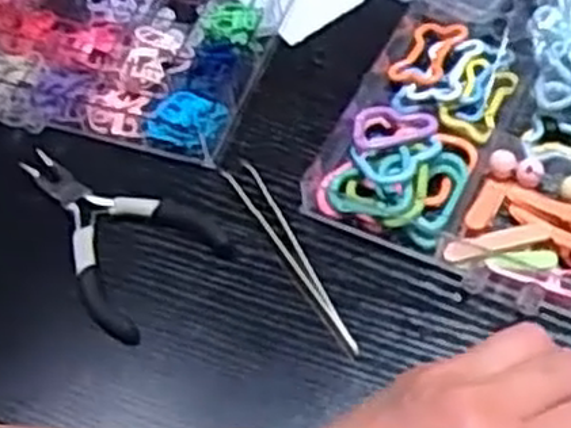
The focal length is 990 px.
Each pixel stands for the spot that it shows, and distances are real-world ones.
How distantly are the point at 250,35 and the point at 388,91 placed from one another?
85 mm

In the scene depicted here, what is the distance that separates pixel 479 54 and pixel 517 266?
0.428 ft

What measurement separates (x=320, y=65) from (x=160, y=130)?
0.308 ft

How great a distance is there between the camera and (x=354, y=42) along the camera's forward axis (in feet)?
1.765

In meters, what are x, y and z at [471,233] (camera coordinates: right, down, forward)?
(0.085, 0.009, 0.448)

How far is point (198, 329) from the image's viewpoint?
0.448 meters

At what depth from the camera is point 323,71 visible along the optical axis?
52.7 centimetres

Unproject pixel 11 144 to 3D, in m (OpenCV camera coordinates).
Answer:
(-0.139, -0.036, 0.515)

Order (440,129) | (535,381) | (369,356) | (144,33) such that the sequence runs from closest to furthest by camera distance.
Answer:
(535,381), (369,356), (440,129), (144,33)

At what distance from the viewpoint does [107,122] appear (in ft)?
1.675

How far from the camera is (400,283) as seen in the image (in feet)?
1.479

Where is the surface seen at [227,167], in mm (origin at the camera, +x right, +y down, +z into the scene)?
(-29, -23, 495)

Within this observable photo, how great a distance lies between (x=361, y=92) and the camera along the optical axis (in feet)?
1.621

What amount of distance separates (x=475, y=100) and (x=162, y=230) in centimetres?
16.8

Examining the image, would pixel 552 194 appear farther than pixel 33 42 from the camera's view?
No

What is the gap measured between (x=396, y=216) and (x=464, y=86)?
92 mm

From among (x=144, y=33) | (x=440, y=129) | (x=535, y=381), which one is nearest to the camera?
(x=535, y=381)

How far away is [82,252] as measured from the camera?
0.469 m

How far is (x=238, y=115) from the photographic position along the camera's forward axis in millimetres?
507

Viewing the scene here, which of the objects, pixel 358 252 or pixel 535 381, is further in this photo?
pixel 358 252

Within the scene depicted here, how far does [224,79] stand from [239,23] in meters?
0.042

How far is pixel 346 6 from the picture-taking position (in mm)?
560

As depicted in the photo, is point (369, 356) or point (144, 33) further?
point (144, 33)
